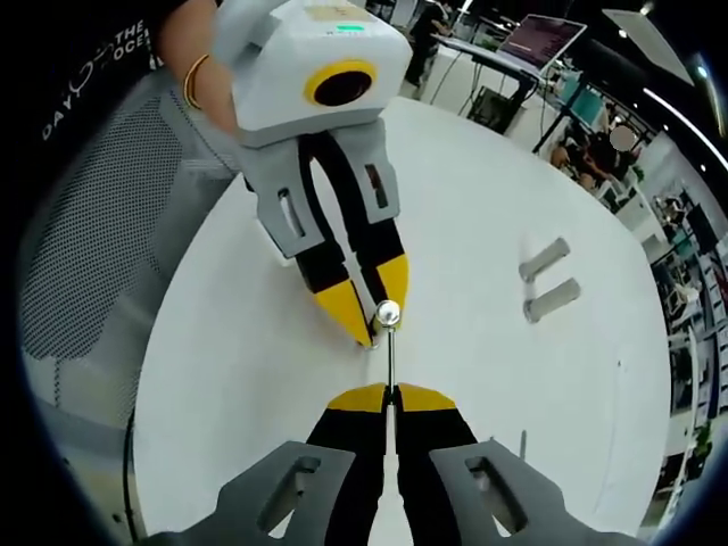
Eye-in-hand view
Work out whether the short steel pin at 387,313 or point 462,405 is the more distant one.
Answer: point 462,405
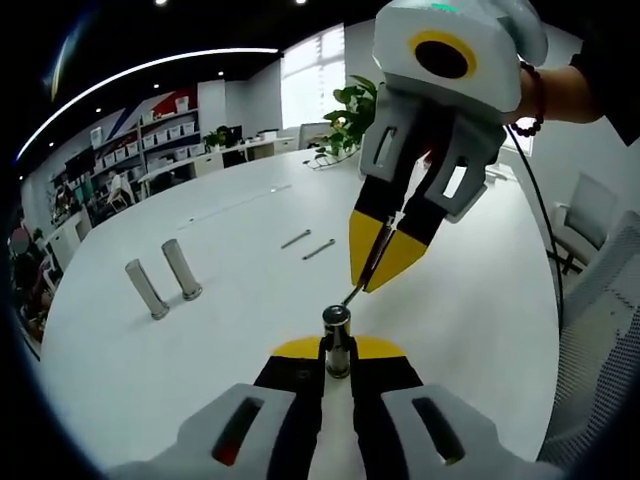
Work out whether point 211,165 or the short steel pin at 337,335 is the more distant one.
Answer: point 211,165
